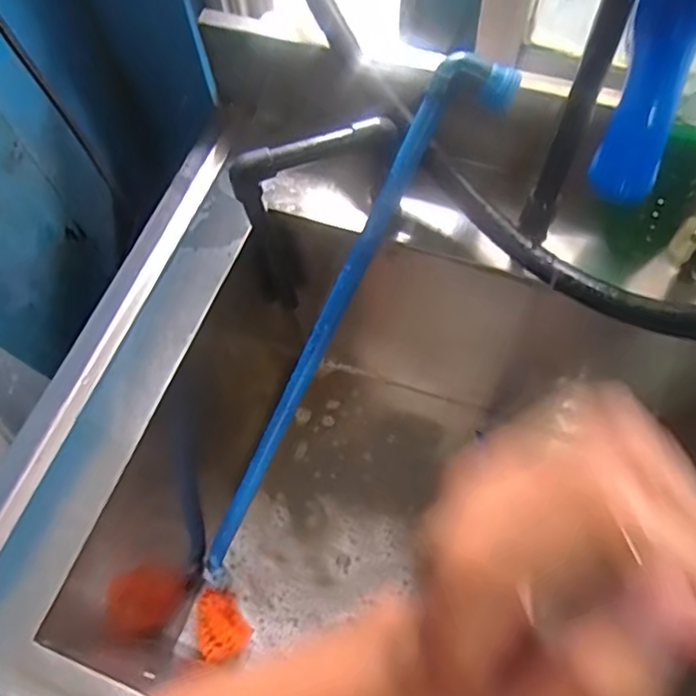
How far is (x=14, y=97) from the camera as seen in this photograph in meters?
0.60

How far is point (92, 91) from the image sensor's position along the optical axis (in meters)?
0.72

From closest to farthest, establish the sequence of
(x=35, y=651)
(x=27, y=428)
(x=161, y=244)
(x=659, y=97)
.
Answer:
(x=659, y=97), (x=35, y=651), (x=27, y=428), (x=161, y=244)

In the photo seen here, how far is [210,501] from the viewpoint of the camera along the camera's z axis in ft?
2.58

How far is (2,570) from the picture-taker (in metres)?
0.48

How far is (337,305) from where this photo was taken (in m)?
0.60

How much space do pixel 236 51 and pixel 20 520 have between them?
488mm

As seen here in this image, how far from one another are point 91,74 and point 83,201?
5.74 inches

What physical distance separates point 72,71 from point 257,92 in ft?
0.71

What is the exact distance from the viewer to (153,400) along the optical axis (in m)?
0.53

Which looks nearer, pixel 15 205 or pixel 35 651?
pixel 35 651

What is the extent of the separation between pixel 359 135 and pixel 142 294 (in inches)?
9.81

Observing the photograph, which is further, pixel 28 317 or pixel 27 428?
pixel 28 317

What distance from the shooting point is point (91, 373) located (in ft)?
1.77

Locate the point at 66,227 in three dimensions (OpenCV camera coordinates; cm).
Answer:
(-33.6, -14.3, 72.7)

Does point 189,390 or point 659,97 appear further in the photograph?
point 189,390

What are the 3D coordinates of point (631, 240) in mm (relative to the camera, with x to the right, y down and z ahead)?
(254, -96, 547)

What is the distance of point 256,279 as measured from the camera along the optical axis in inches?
26.21

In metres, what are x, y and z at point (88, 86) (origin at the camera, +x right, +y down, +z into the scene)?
(-0.303, -0.305, 0.710)

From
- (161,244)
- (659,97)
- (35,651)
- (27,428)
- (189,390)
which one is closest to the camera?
(659,97)

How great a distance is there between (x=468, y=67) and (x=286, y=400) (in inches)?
14.25

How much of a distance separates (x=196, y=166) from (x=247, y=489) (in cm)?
35.9

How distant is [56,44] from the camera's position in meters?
0.67
